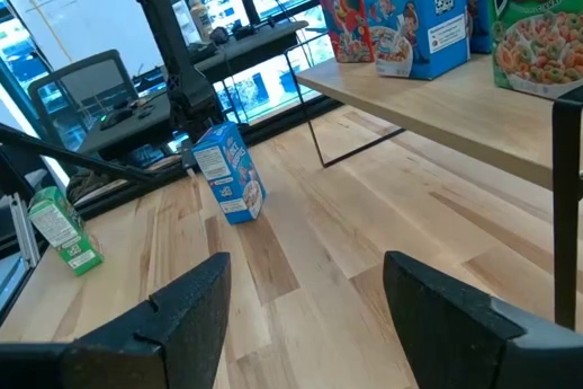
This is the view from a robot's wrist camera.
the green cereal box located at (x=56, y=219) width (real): 5.5 cm
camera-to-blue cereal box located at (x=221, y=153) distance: 46.0 cm
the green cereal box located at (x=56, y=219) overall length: 13.1 cm
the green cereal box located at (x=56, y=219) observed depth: 51.4 cm
